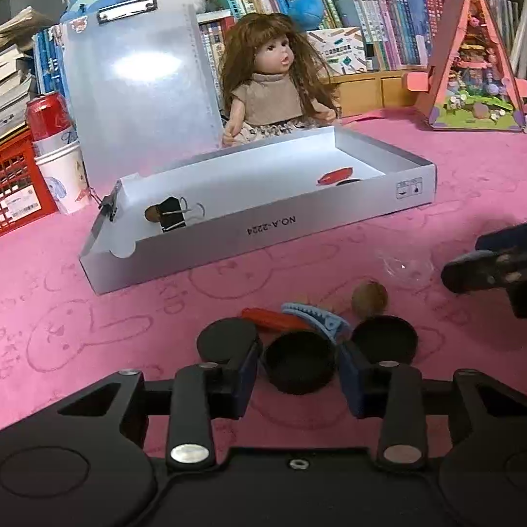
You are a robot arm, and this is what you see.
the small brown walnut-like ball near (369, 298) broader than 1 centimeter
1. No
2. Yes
2
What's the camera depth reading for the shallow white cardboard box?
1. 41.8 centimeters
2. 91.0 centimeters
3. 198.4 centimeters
1
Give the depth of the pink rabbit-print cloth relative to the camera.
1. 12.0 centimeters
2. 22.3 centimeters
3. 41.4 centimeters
2
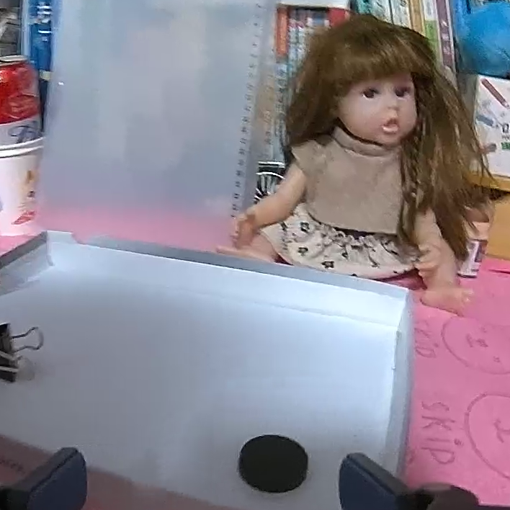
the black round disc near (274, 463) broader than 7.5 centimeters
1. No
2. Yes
1
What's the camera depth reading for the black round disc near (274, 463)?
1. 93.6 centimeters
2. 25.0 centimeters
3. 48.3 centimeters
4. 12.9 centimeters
2
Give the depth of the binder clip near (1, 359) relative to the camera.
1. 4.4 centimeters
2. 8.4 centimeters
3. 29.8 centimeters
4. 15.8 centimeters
3
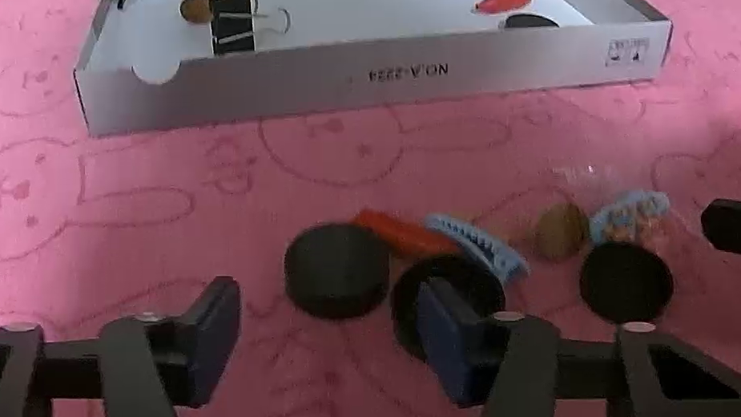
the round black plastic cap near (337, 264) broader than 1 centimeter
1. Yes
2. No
1
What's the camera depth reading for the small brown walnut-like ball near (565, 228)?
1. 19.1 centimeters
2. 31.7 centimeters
1
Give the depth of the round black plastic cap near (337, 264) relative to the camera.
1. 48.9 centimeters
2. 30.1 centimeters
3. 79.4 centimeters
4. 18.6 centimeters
4
